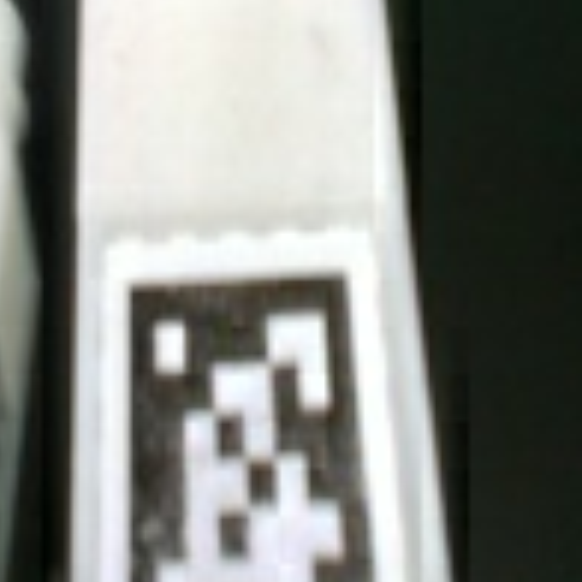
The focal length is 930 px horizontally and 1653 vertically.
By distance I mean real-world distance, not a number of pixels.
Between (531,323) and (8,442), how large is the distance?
0.107 meters

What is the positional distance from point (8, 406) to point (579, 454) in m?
0.111

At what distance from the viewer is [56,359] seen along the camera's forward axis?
0.619 feet

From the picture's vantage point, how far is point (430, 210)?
8.15 inches

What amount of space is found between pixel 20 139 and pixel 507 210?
10.4 centimetres

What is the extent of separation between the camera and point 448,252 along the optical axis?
0.204 m

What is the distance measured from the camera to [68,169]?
20.1cm

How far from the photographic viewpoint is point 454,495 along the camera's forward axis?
18.8 centimetres

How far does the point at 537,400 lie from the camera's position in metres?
0.196

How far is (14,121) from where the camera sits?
18.4 cm

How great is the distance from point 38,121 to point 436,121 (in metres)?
0.089

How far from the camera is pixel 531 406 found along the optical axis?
19.6cm

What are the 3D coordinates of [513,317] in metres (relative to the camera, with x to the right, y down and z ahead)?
(0.046, 0.003, 0.201)

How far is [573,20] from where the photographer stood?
227 mm

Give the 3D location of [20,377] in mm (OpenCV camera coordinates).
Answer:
(-53, 10, 181)

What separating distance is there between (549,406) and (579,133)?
4.1 centimetres

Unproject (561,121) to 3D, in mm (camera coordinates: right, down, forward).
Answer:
(60, -22, 218)
